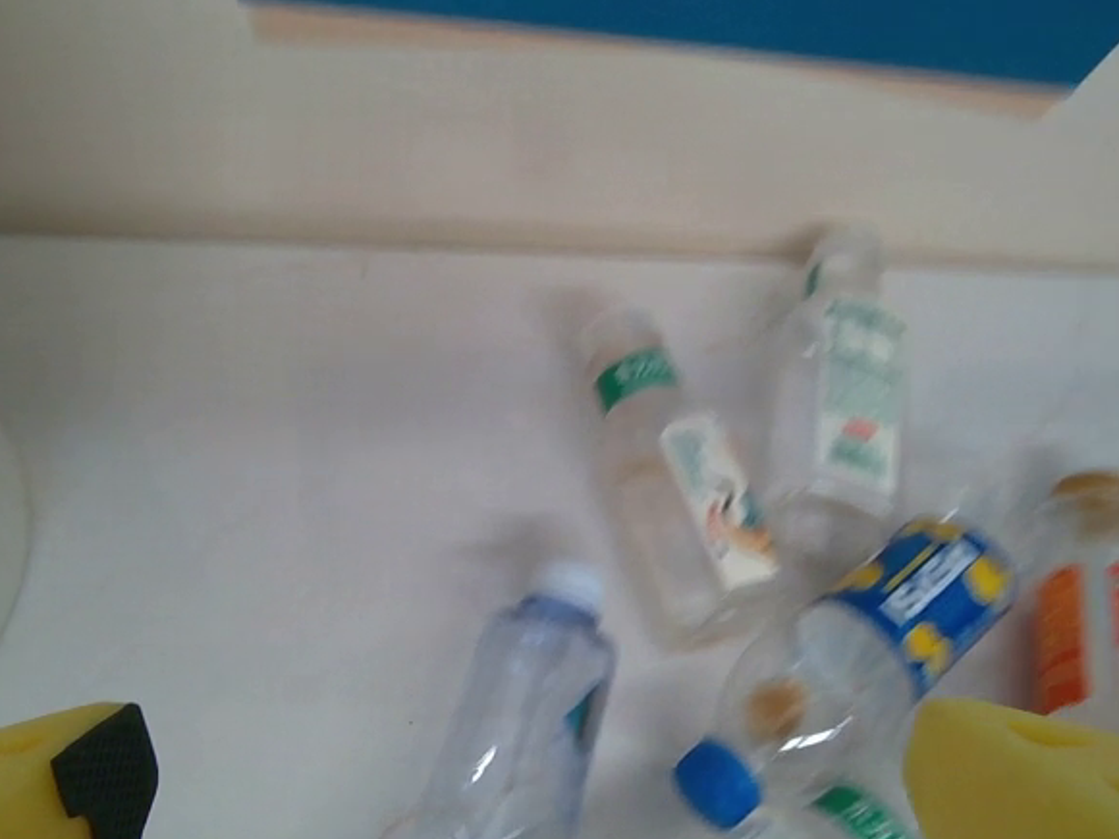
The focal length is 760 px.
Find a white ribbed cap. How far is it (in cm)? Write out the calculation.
Location: (566, 579)
Edge pixels: (539, 570), (603, 593)
Size in the image = sqrt((603 - 539)**2 + (593 - 570)**2) = 68 px
Actual size ~ 2.8 cm
Distance = focal length * actual size / size in the image = 760 * 2.8 / 68 = 31.3 cm
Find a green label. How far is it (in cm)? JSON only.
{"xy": [863, 816], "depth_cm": 28.1}
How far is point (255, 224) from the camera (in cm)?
40.8
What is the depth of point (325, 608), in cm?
32.5
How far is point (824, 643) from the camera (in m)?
0.300
